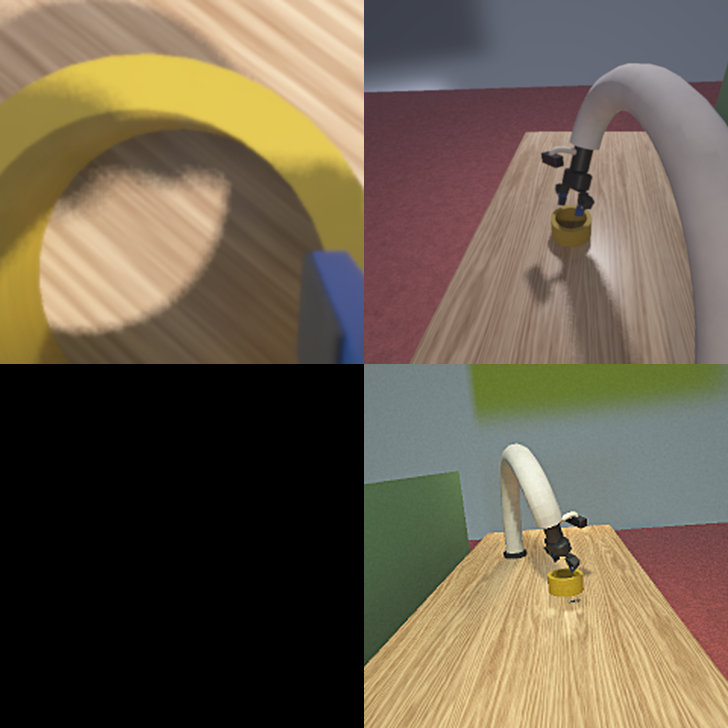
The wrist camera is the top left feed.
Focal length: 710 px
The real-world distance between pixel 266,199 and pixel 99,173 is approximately 4.5 cm.
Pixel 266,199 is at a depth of 18.3 cm.
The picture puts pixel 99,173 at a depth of 19.1 cm.
